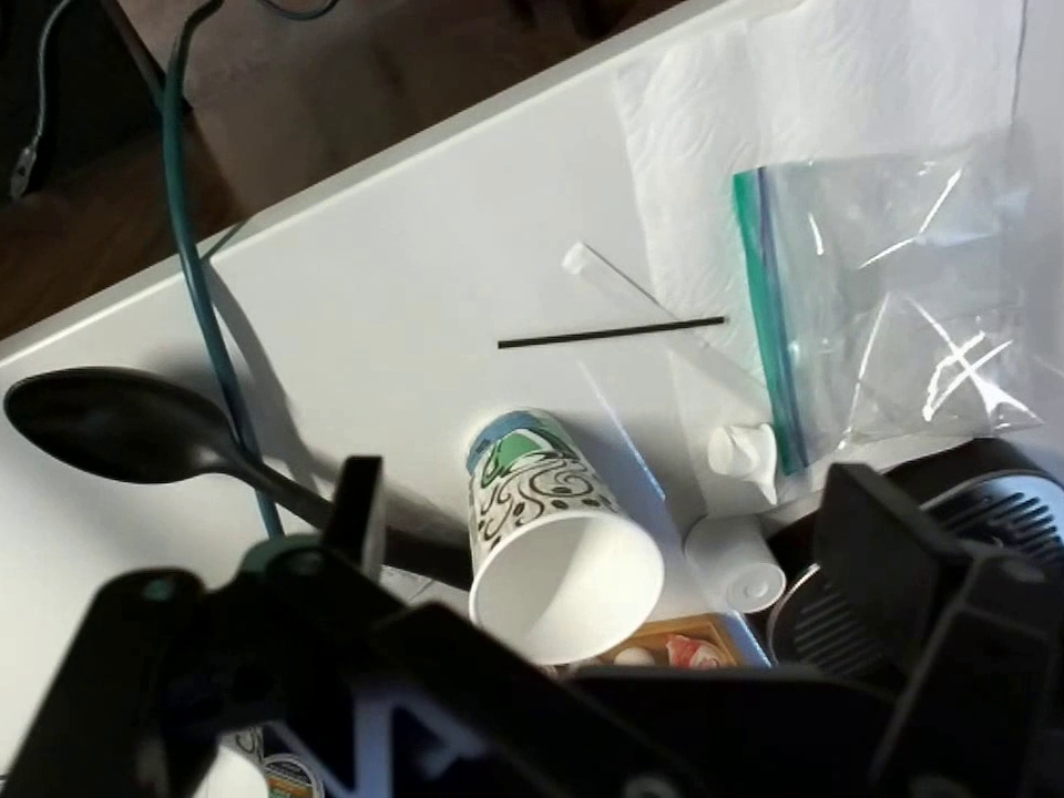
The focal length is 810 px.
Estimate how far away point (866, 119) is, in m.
0.39
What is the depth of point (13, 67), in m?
1.13
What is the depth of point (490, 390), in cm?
43.5
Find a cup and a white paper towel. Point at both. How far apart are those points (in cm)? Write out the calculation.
Cup: at (566, 561), depth: about 41.5 cm
White paper towel: at (842, 79), depth: about 37.5 cm
Gap in the image plane: about 26.0 cm
Depth gap = 41.5 - 37.5 = 4.0 cm
Distance = sqrt(gap in the image plane^2 + depth gap^2) = sqrt(26.0^2 + 4.0^2) = 26.3 cm
